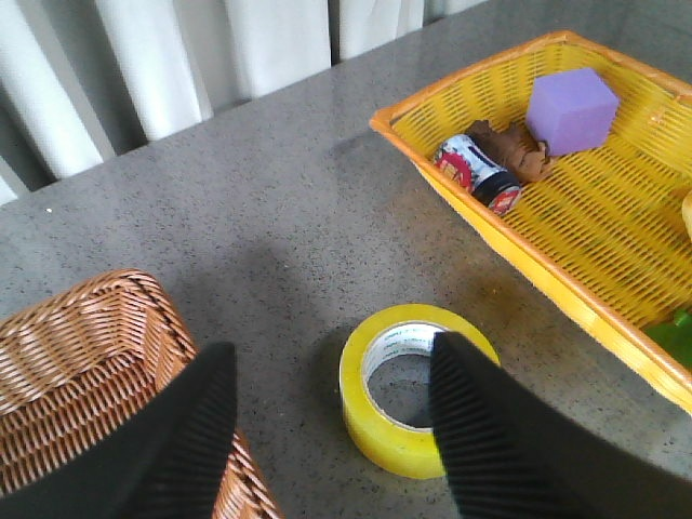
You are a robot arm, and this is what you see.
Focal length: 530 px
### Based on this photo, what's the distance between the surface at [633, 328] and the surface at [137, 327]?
0.358 m

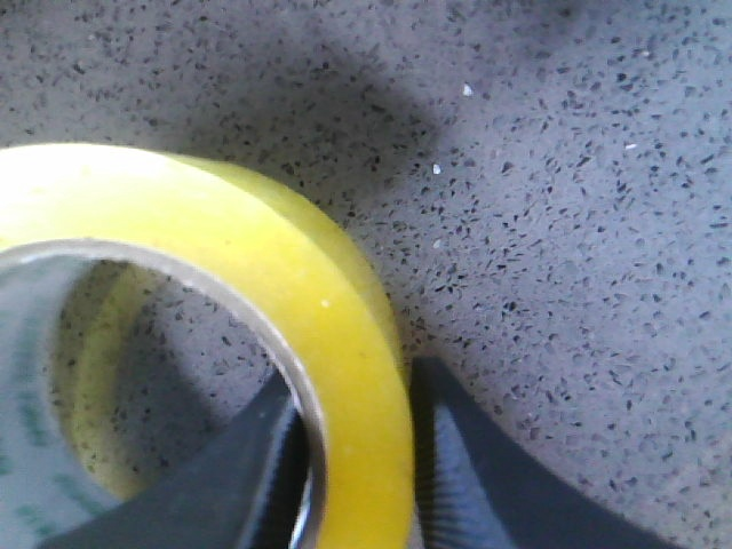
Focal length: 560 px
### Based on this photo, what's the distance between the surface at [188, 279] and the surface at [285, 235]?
0.016 m

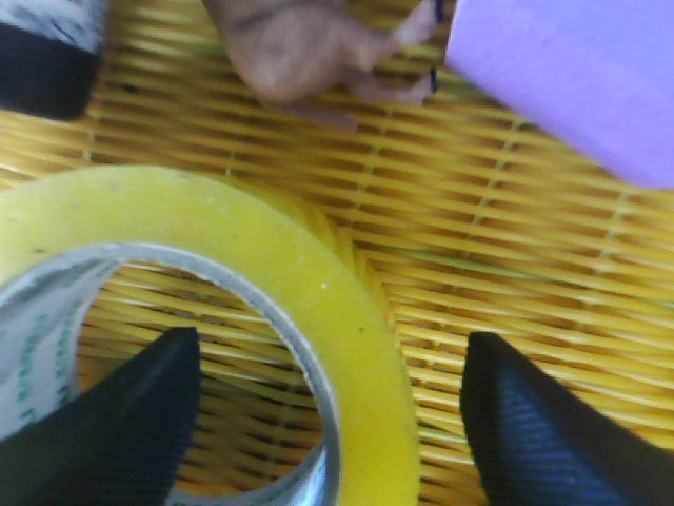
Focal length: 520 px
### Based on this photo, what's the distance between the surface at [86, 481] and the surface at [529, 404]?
0.072 m

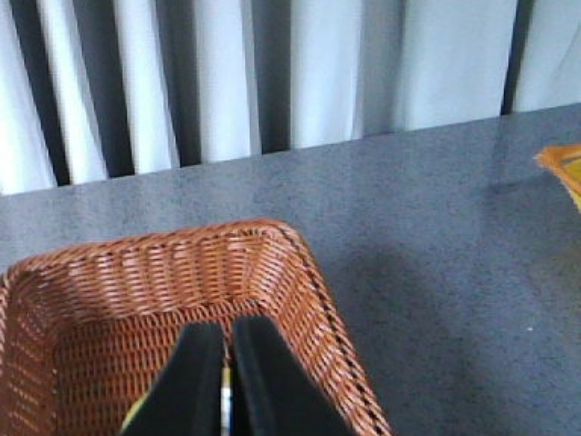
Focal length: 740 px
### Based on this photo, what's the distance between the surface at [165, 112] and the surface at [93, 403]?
0.351 m

